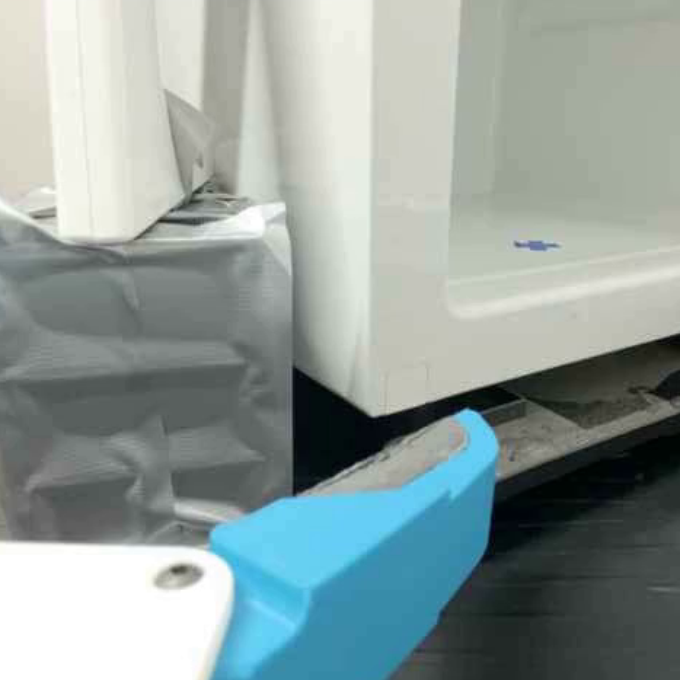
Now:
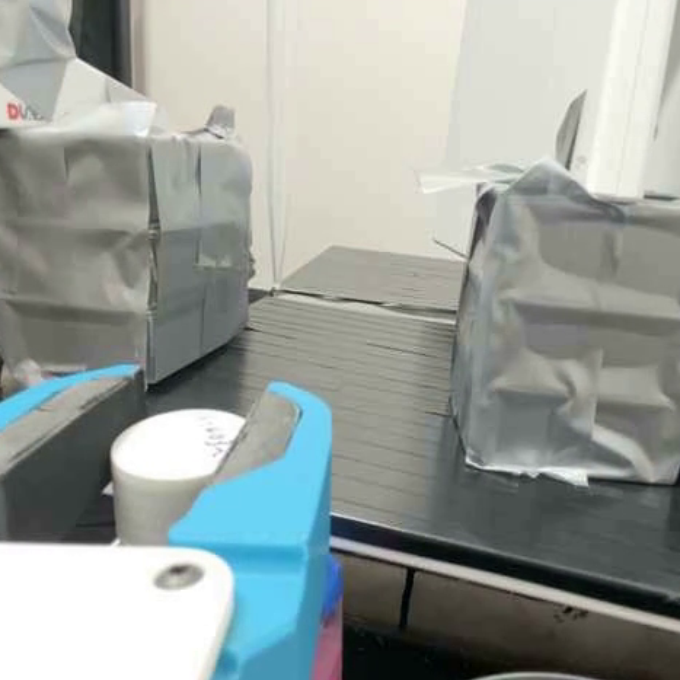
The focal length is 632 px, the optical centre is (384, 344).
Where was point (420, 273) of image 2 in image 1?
hidden
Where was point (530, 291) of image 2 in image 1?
[36, 366]
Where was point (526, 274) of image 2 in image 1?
[21, 346]
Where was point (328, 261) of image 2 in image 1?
hidden
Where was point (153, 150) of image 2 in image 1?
out of view
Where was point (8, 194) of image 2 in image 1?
out of view
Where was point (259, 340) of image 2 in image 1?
out of view
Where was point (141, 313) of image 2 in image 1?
out of view
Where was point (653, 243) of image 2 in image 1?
[172, 285]
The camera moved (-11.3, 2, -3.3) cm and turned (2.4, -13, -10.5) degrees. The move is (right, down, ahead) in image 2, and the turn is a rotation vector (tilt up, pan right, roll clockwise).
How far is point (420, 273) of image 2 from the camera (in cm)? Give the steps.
Match in image 1: hidden, so can't triangulate
Estimated depth: about 65.4 cm
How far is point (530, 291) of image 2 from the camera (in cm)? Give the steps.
Match in image 1: (36, 366)
Lens distortion: small
Corrected for the turn = (36, 366) rotated by (-2.4, 13, 10.5) degrees = (203, 344)
Shift in x = 203 - 530 = -327 px
Pixels from centre = 203 - 384 = -181 px
Depth = (focal length * move right - pixels from centre * move ahead) / shift = (632 * (-11.3) - (-181) * (-3.3)) / (-327) = (-7141.6 - 597.3) / (-327) = -7738.9 / (-327) = 23.7 cm
